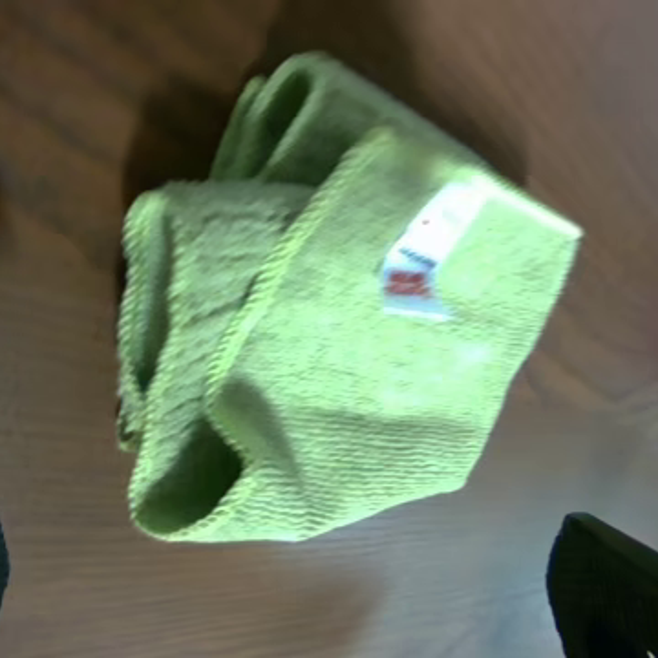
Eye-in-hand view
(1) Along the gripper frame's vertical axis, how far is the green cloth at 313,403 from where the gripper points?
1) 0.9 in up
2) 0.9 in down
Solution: 2) 0.9 in down
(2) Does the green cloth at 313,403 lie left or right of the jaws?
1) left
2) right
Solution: 2) right
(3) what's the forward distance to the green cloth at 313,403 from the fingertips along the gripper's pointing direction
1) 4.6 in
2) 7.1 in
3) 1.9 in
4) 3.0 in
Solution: 4) 3.0 in
